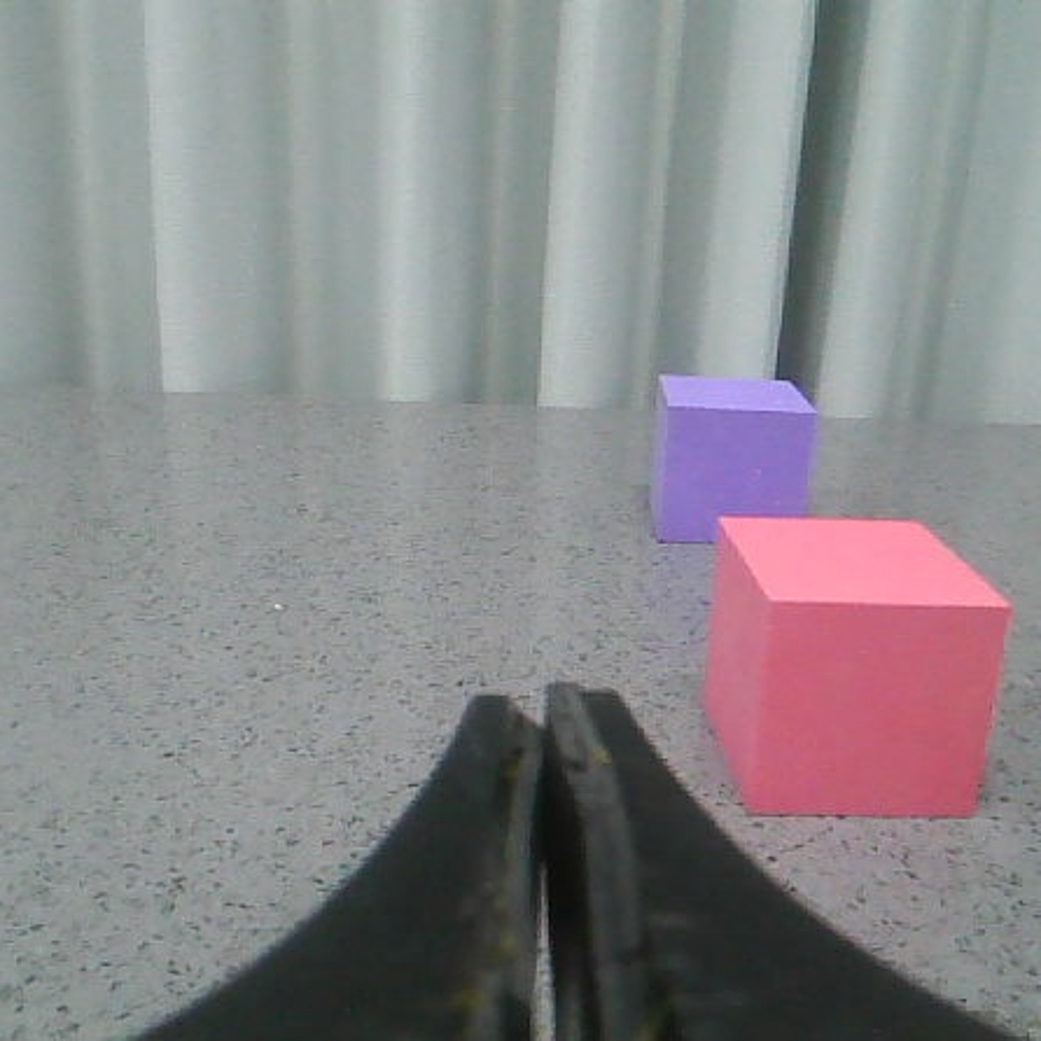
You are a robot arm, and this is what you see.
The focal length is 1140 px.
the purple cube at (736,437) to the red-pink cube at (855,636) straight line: 20.0cm
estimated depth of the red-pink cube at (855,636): 28.3cm
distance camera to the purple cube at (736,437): 47.3cm
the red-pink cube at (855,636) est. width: 8.1cm
